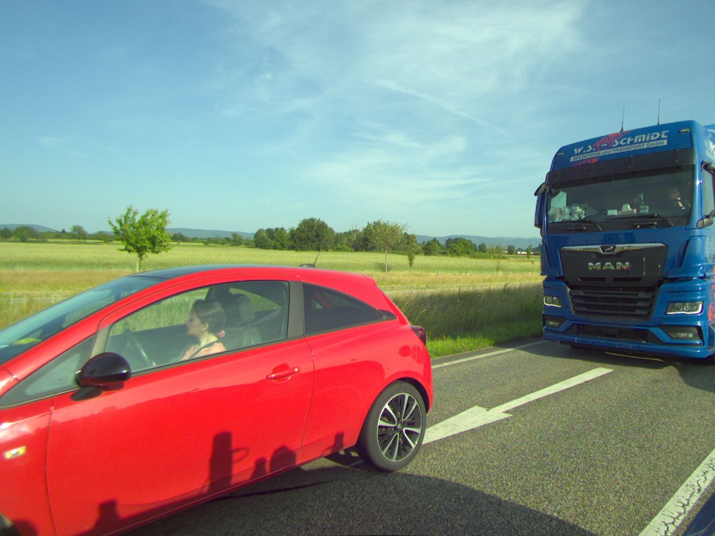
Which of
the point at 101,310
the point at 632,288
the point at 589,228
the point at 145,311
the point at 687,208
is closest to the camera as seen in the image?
the point at 101,310

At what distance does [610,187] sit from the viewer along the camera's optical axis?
8.01 meters

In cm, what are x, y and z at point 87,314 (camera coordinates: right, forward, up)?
(-127, 217, -21)

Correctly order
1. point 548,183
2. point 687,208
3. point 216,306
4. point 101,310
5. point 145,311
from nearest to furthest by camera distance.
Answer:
1. point 101,310
2. point 145,311
3. point 216,306
4. point 687,208
5. point 548,183

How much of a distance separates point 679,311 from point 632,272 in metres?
0.79

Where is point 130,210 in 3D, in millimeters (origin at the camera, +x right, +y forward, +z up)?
(-12655, 25481, 3089)

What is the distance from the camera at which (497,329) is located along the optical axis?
10361 mm

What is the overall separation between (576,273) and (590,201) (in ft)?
6.32

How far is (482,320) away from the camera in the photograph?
466 inches

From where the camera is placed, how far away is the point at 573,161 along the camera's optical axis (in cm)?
745

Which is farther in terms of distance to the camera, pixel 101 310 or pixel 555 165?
pixel 555 165

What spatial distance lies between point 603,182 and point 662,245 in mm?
2322

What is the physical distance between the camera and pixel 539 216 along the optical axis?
7.96 m

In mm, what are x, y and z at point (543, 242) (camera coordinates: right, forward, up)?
(3295, 7680, 440)

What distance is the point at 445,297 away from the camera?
1688cm

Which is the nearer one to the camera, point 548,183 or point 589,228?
point 589,228

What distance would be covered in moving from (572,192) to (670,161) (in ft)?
7.17

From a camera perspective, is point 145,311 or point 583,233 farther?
point 583,233

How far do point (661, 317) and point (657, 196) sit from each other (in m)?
2.90

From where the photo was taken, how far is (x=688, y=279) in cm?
602

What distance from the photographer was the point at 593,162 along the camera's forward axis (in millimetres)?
7111

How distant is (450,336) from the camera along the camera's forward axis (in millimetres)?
10041

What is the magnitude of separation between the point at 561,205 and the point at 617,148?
119 centimetres
